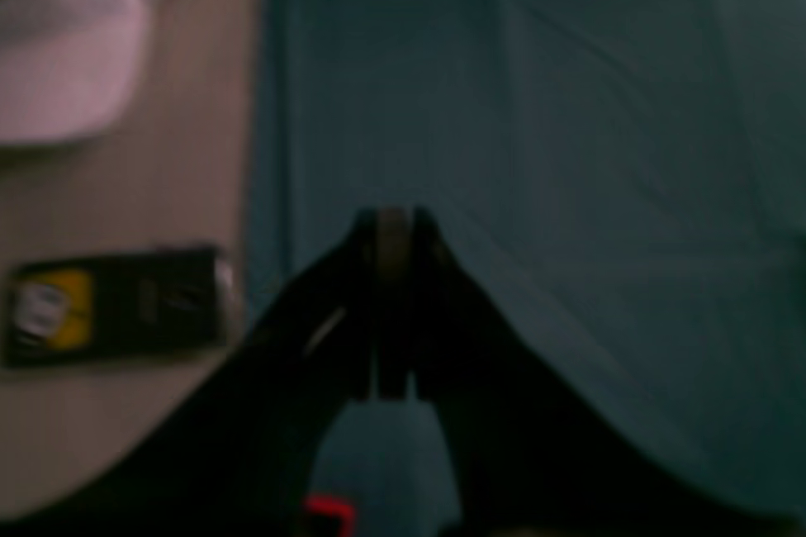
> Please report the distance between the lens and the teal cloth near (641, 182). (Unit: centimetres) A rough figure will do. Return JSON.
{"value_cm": 27}
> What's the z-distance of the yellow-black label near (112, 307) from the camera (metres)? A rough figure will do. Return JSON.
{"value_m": 0.27}
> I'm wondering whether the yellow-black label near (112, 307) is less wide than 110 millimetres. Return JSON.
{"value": true}
